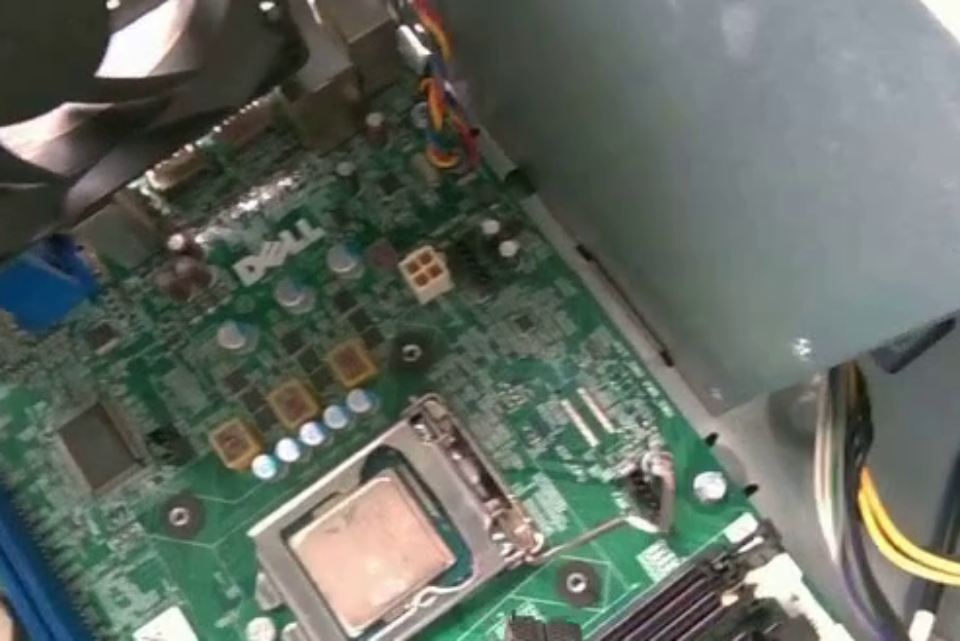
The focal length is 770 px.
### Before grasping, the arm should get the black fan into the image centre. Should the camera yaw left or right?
left

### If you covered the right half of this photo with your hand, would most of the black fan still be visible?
yes

